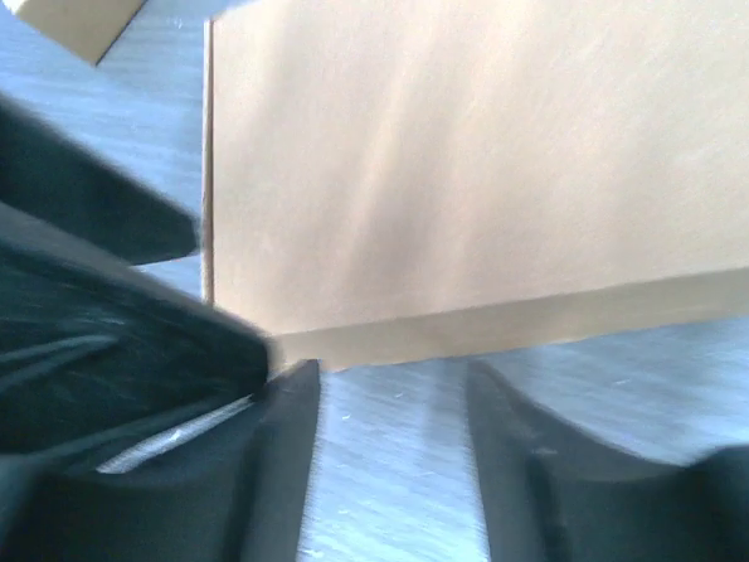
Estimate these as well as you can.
- side offset the box at (443, 177): 2.2 cm right
- depth reading for the box at (443, 177): 20.3 cm
